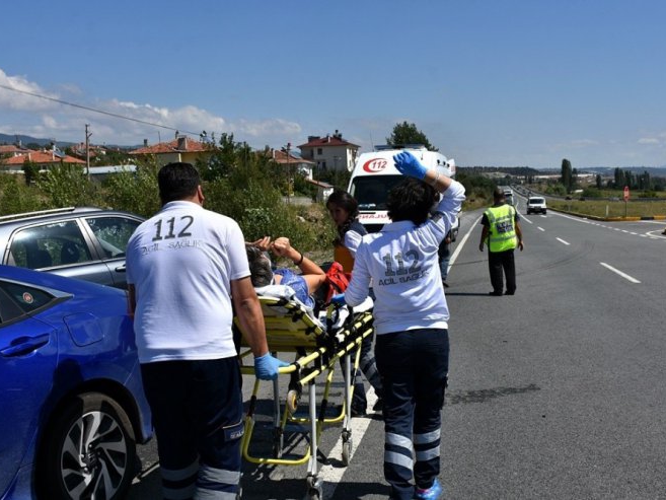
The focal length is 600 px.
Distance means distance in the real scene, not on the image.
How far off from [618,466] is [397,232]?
212 centimetres

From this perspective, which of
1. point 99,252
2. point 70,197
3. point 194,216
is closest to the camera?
point 194,216

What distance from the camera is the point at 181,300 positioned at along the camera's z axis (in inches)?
108

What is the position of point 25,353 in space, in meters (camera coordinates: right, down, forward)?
(-1.50, 0.51, 2.96)

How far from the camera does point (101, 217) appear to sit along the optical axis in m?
7.13

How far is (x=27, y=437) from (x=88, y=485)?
1.79 ft

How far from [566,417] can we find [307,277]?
2.34m

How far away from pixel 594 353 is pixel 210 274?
5.23 metres

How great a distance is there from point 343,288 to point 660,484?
8.20 ft

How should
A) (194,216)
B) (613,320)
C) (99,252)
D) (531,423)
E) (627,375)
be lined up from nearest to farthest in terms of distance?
(194,216) < (531,423) < (627,375) < (99,252) < (613,320)

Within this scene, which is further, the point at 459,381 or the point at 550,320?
the point at 550,320

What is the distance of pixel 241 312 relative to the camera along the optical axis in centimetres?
293

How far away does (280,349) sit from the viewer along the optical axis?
4.19 m

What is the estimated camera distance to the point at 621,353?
649cm

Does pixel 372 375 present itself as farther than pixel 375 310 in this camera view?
Yes

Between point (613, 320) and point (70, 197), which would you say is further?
point (70, 197)

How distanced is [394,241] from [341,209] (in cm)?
163

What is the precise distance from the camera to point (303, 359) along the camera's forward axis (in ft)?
11.7

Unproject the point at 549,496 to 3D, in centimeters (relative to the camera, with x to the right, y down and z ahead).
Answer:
(127, 144, 347)

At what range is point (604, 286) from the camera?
36.3ft

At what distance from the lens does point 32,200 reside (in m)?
16.3

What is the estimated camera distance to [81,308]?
137 inches

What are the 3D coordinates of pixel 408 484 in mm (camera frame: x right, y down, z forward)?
(419, 1307, 3329)
